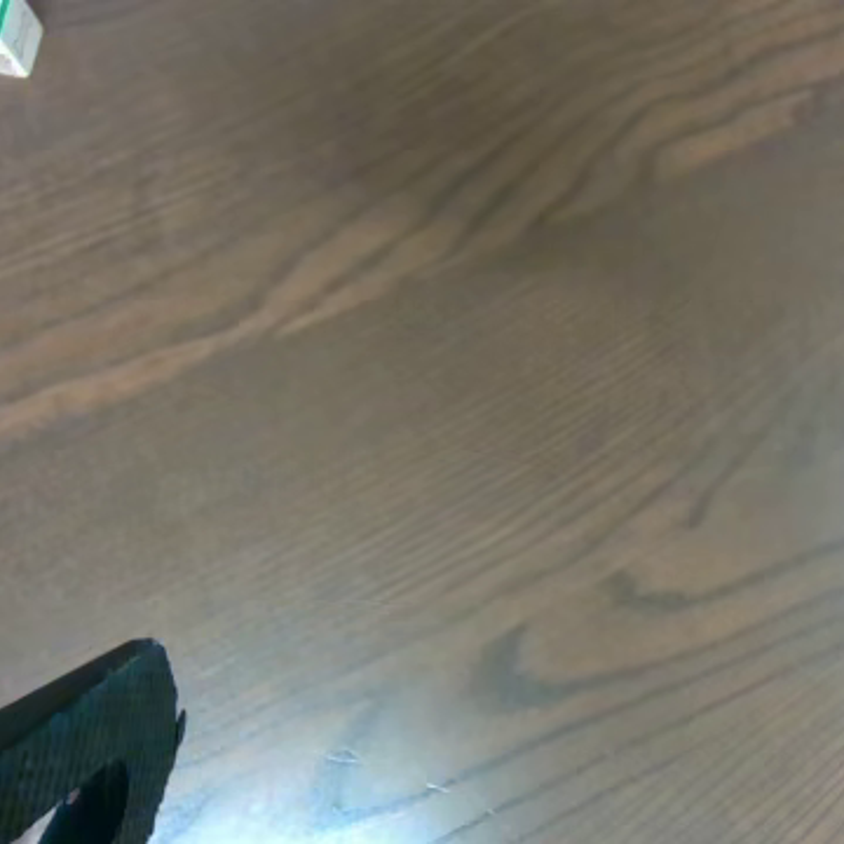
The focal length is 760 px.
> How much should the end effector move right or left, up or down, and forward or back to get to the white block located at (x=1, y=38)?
Left: 24.7 centimeters, then up: 8.6 centimeters, then forward: 31.5 centimeters.
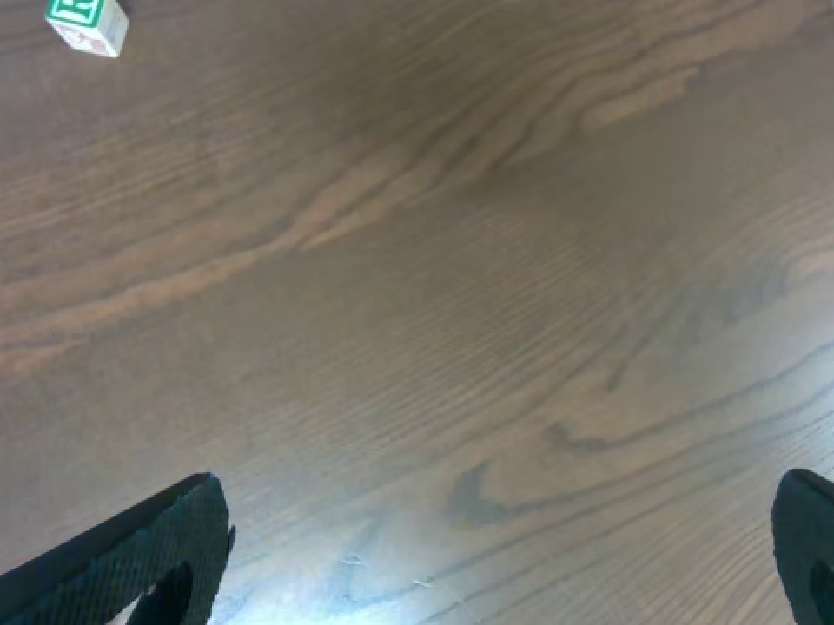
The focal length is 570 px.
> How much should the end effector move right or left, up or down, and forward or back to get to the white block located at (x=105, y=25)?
Left: 24.7 centimeters, then up: 8.9 centimeters, then forward: 32.3 centimeters.
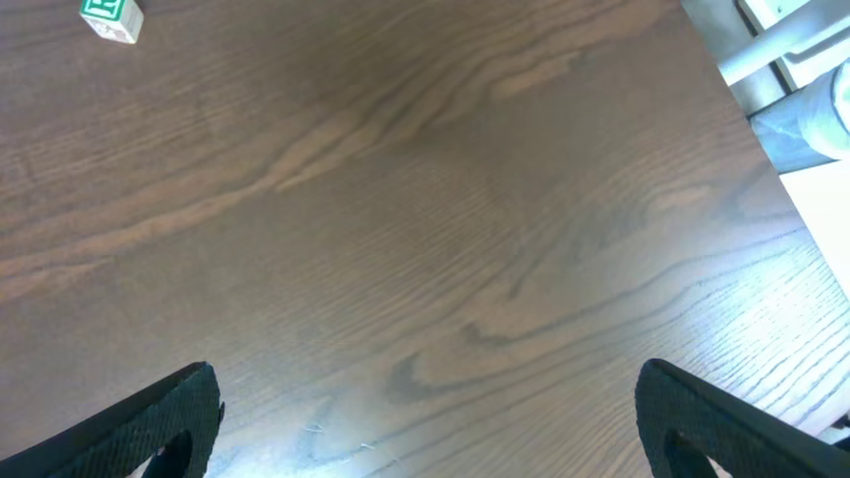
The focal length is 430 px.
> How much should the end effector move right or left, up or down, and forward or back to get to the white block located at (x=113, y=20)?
Left: 25.2 centimeters, then up: 8.7 centimeters, then forward: 31.4 centimeters.
